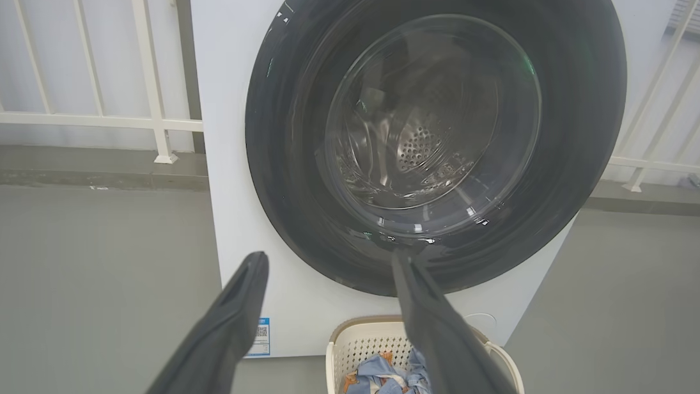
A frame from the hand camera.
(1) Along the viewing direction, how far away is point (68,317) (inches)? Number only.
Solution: 24.4
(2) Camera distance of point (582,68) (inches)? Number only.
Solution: 14.6
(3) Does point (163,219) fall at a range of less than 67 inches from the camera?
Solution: Yes.
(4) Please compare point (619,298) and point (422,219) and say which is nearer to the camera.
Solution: point (422,219)
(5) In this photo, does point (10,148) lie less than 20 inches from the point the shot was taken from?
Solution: No.
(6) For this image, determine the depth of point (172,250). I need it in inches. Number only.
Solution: 33.5
